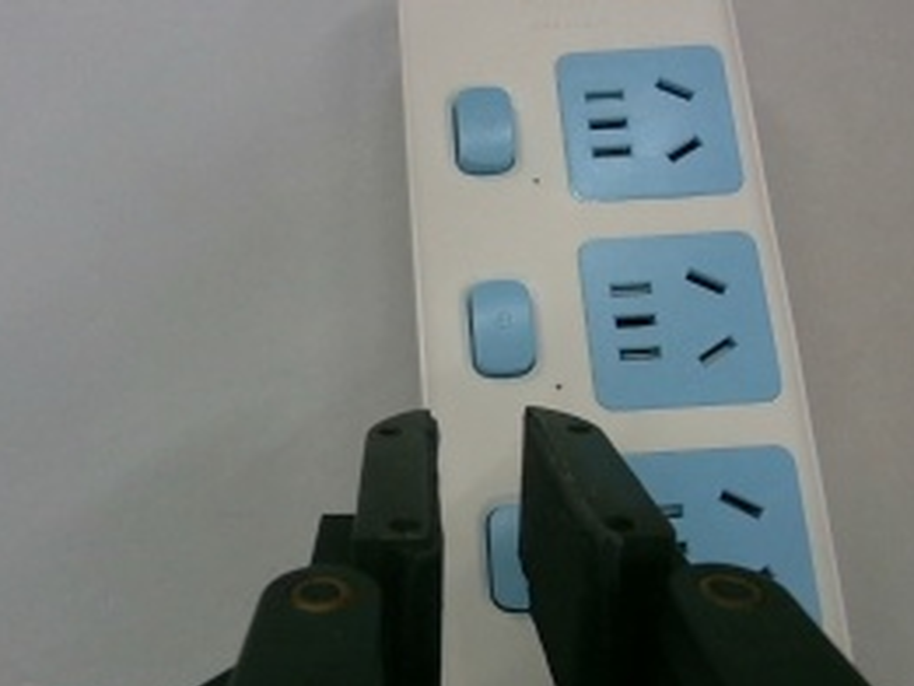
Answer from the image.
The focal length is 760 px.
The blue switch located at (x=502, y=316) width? 12 mm
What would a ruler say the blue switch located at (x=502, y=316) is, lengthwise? 18 mm
